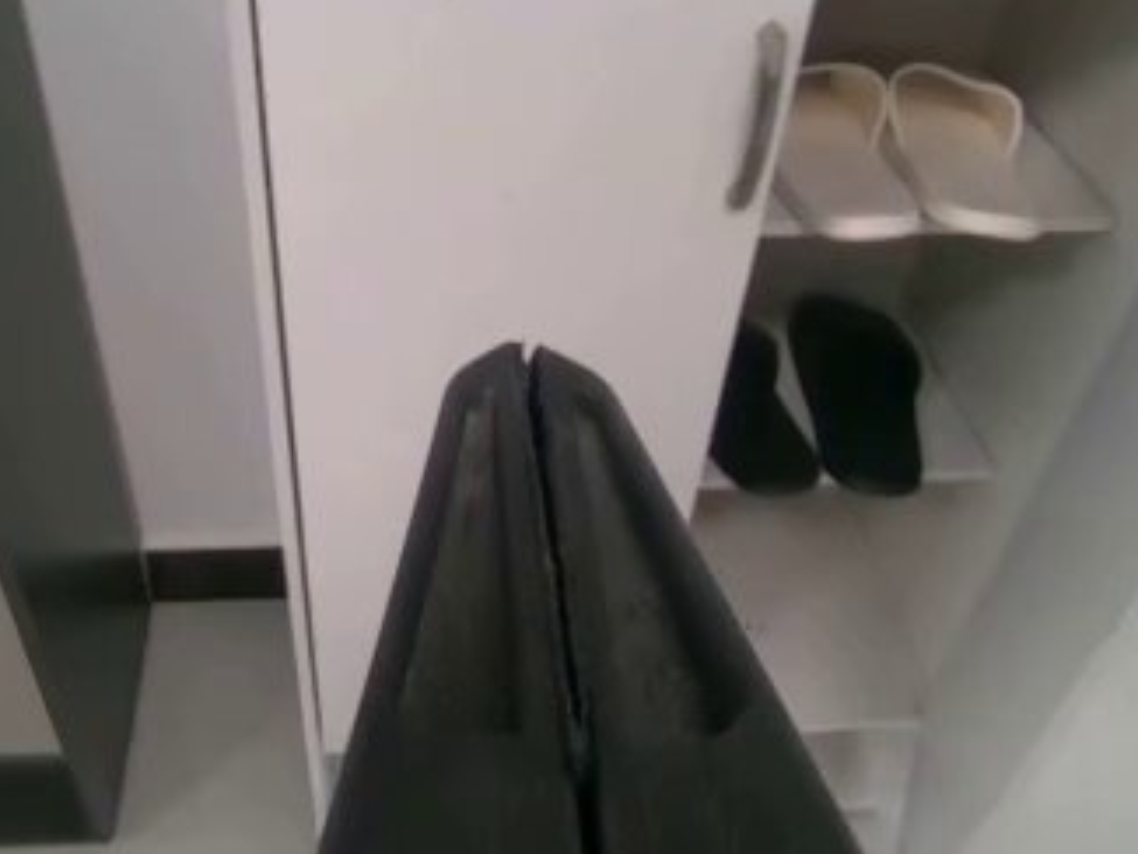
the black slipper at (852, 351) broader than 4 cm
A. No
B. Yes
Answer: B
